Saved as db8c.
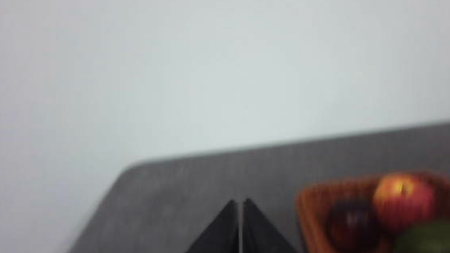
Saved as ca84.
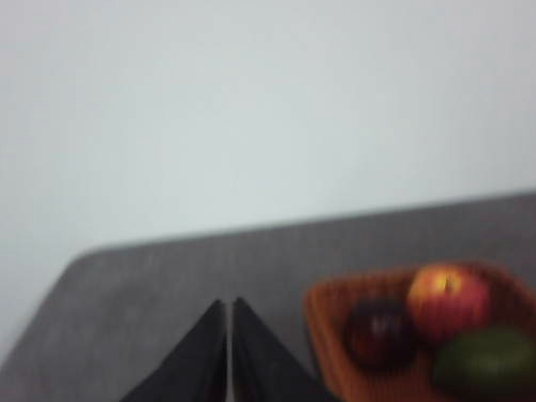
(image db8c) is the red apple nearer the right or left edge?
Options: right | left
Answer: right
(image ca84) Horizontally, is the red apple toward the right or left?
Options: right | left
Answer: right
